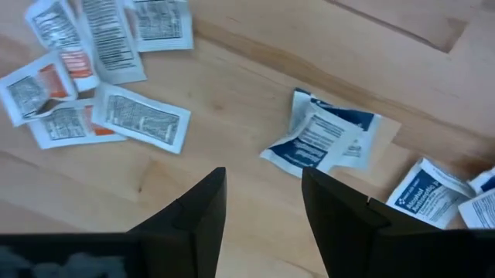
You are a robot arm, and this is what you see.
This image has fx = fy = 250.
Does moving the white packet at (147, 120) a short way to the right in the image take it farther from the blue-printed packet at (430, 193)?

no

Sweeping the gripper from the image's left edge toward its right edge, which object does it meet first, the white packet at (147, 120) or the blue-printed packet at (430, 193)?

the white packet

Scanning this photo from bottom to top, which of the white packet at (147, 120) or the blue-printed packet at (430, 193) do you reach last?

the white packet

